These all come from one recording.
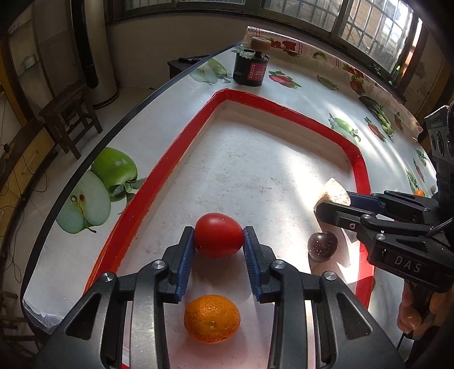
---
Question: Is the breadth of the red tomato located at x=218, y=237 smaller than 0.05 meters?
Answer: yes

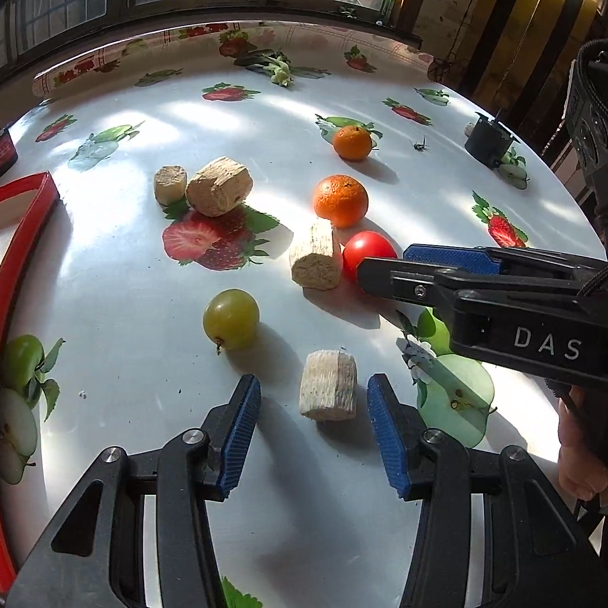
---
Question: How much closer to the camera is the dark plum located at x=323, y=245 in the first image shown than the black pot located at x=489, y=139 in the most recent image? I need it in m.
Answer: 0.174 meters

